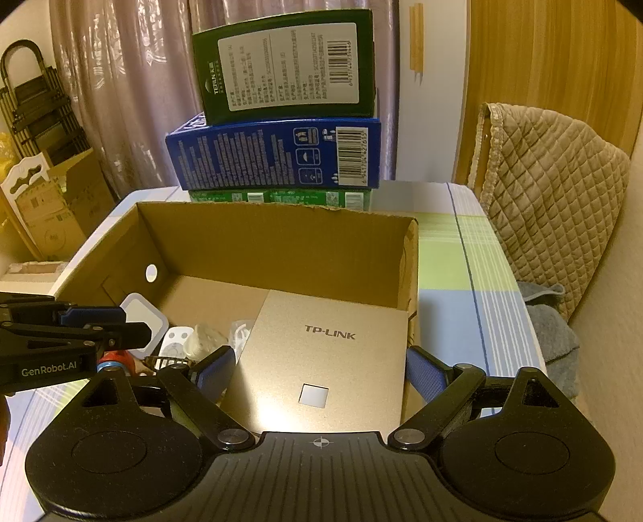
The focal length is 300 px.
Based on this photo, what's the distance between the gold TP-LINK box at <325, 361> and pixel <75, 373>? Just about 13.5 cm.
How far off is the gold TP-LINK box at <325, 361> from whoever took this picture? It's 13.7 cm away.
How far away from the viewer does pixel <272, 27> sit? Approximately 22.8 cm.
